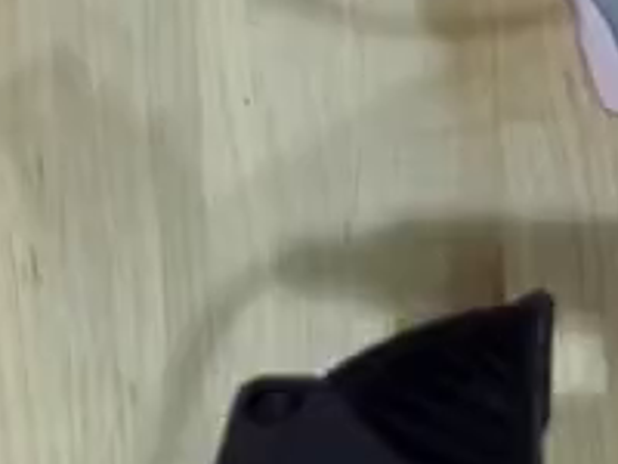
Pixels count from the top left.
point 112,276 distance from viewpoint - 37 cm
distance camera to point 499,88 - 34 cm
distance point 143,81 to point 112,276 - 6 cm
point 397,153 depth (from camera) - 35 cm
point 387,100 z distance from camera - 35 cm
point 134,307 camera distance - 37 cm
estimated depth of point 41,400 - 37 cm
